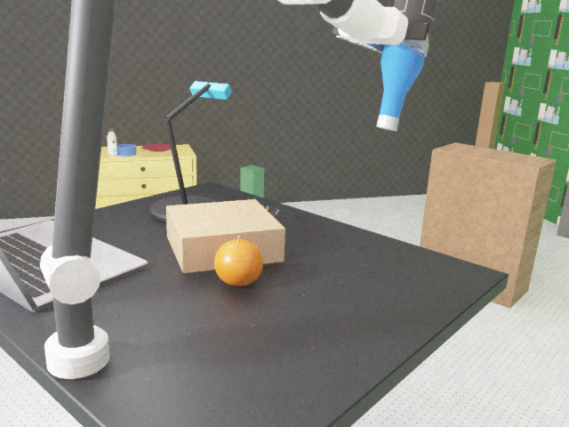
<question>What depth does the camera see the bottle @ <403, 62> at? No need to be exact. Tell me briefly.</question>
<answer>The bottle @ <403, 62> sits about 75 cm away.</answer>
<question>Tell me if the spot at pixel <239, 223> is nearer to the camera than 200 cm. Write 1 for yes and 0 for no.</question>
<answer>1</answer>
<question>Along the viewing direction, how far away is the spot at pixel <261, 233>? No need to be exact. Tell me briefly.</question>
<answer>Approximately 92 cm.</answer>
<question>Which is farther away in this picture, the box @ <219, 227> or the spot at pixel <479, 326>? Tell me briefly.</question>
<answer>The spot at pixel <479, 326> is the more distant one.</answer>
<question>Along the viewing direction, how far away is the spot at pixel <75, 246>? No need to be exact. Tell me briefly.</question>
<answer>Close to 58 cm.</answer>
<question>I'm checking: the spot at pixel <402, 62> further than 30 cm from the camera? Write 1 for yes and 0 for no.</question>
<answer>1</answer>
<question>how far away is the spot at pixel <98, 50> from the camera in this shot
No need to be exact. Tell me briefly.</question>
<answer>That's 53 cm.</answer>
